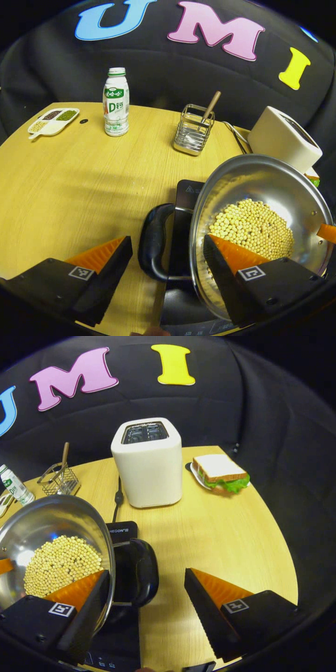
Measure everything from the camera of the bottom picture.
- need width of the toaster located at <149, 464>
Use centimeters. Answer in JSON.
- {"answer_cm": 11.5}
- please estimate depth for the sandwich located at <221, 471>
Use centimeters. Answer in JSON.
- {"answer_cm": 31.4}
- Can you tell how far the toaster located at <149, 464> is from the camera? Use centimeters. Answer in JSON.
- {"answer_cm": 23.9}
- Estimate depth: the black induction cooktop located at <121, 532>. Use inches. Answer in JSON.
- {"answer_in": 9.7}
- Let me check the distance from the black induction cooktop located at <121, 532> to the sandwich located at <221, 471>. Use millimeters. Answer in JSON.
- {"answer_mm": 272}
